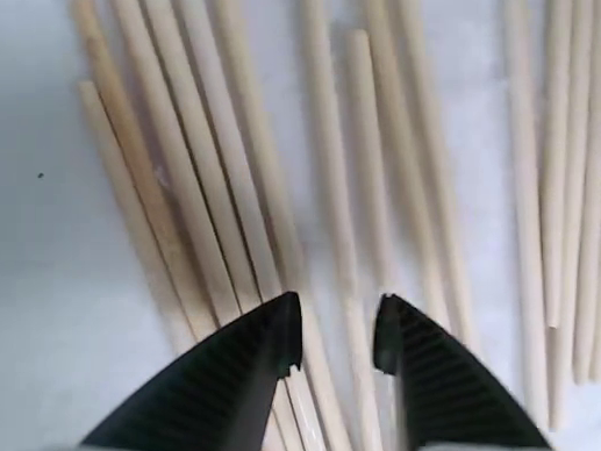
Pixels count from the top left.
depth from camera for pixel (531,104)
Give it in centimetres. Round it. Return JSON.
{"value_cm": 15}

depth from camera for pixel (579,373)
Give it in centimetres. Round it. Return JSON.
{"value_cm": 17}

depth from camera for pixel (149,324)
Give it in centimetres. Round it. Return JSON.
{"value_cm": 14}

